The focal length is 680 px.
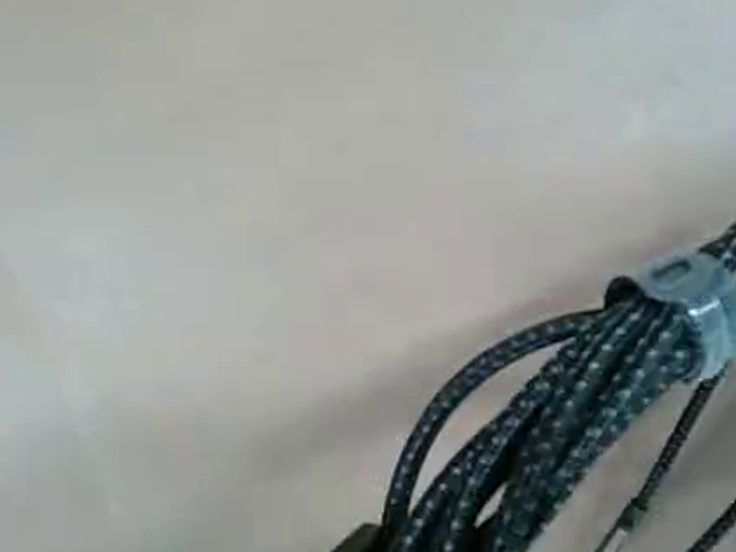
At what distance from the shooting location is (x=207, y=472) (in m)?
0.289

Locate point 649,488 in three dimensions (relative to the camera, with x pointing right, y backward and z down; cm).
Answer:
(11.4, -26.0, 8.6)

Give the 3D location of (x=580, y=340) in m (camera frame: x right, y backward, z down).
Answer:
(0.036, -0.112, 0.011)

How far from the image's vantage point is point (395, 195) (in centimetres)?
27.8

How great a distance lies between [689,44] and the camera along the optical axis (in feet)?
0.866

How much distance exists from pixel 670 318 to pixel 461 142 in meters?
0.180

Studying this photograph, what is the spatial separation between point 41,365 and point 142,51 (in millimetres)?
134

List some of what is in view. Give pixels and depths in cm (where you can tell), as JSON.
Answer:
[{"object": "pale clip", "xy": [722, 316], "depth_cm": 10.6}, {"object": "cables", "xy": [572, 412]}]

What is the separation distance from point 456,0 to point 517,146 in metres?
0.061

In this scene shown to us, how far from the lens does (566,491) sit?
10.6 centimetres

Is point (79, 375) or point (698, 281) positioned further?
point (79, 375)

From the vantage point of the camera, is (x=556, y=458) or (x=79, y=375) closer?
(x=556, y=458)

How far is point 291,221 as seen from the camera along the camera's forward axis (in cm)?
28.3

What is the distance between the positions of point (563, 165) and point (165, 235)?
0.163 m

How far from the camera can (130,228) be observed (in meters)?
0.288

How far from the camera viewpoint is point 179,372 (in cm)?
28.9

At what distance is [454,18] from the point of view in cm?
27.3

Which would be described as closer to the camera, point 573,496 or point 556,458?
point 556,458
